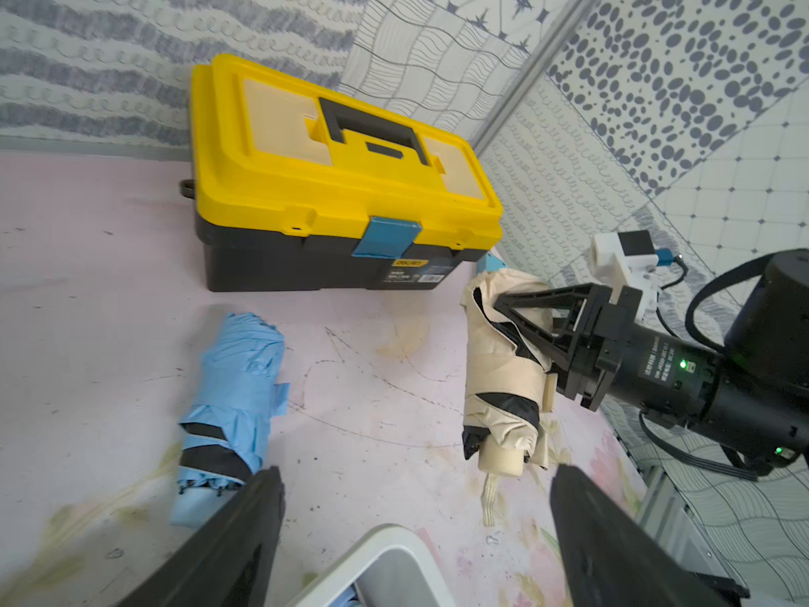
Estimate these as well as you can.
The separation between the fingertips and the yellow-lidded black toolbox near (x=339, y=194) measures 273 millimeters.
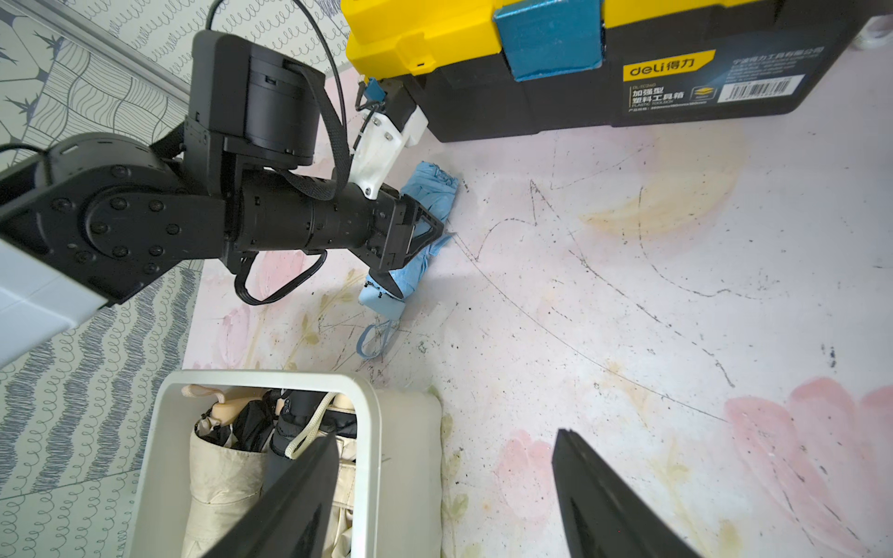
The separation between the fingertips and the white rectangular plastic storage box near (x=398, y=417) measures 157 millimeters.
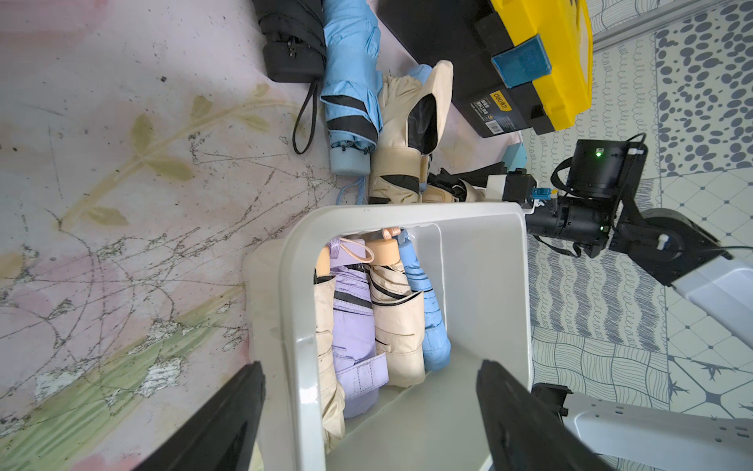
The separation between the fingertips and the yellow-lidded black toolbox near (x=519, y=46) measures 402 millimeters.
